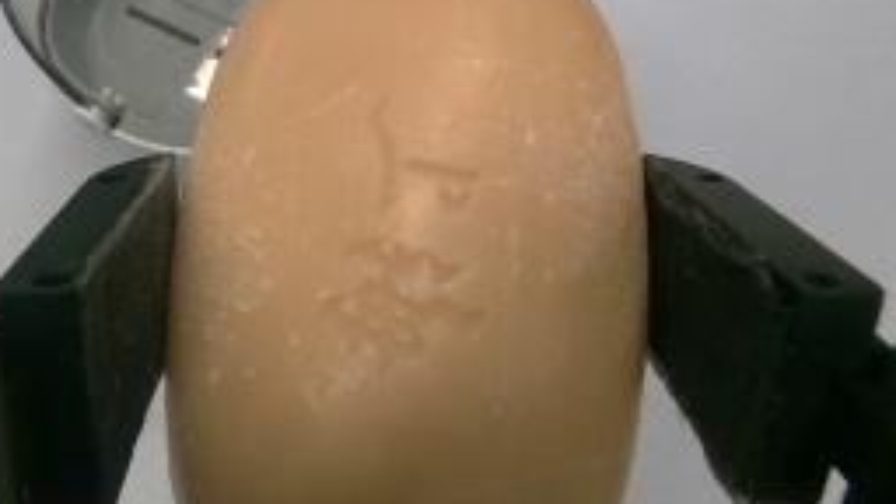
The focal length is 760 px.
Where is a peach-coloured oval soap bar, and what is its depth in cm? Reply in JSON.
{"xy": [407, 341], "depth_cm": 7.8}
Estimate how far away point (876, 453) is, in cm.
6.9
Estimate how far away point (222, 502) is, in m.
0.083
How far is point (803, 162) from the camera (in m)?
0.206
